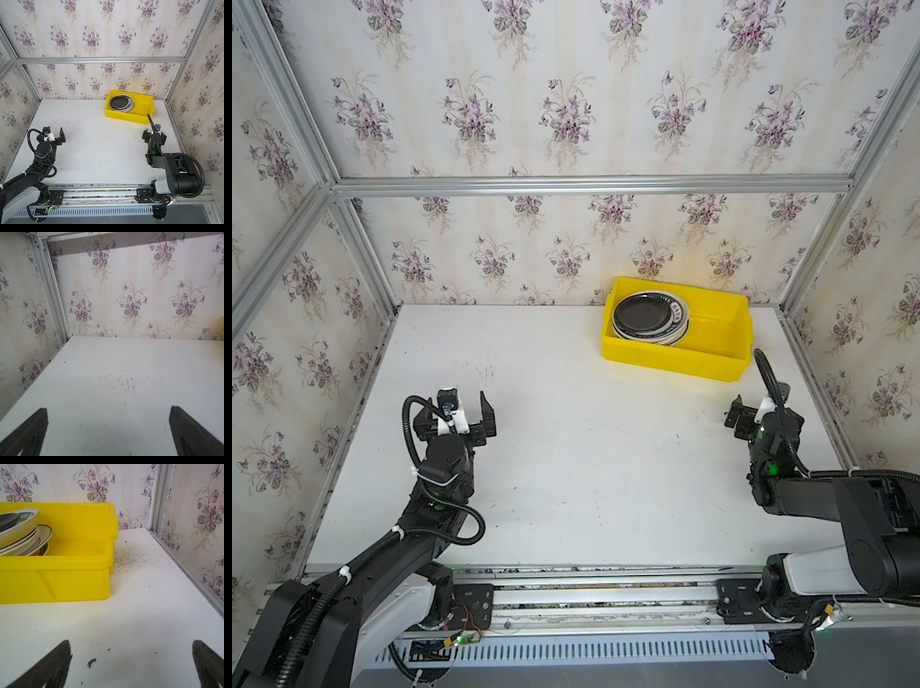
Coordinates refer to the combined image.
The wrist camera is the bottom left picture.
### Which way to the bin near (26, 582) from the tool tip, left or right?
Left.

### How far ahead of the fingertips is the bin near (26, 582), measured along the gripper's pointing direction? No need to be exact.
4 inches.

